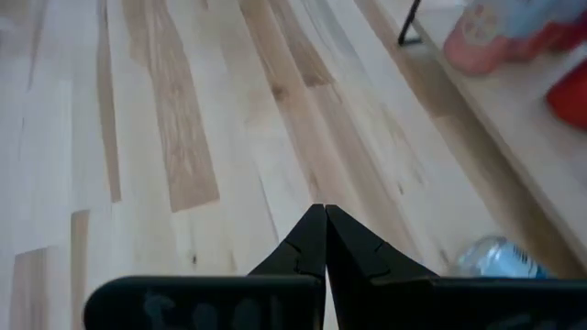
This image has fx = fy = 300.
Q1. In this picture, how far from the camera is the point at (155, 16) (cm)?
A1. Depth: 41.2 cm.

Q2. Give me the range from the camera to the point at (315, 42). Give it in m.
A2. Roughly 0.411 m.

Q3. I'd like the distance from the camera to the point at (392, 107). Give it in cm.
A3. Roughly 36.7 cm from the viewpoint.

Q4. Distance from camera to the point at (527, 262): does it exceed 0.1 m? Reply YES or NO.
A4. YES

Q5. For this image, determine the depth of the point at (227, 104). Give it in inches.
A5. It's about 13.8 in away.

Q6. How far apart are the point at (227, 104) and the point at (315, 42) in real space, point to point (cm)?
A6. Around 15.8 cm.

